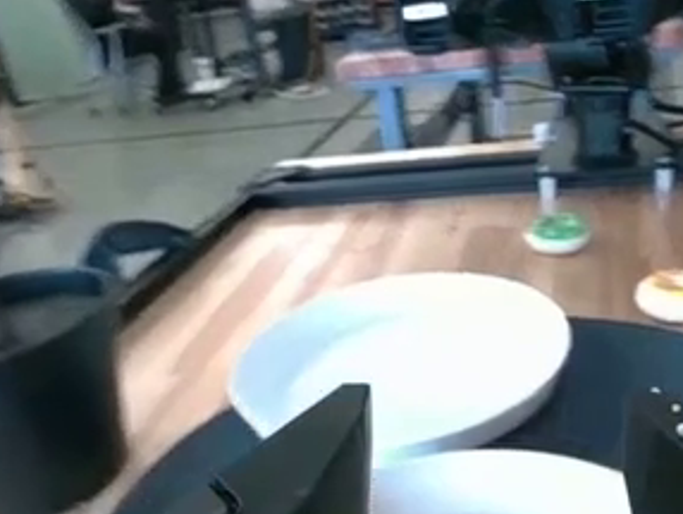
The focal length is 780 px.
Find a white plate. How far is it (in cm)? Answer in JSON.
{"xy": [450, 338], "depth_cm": 49.5}
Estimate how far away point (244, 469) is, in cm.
7.7
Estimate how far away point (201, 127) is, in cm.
464.0
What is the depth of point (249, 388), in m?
0.44
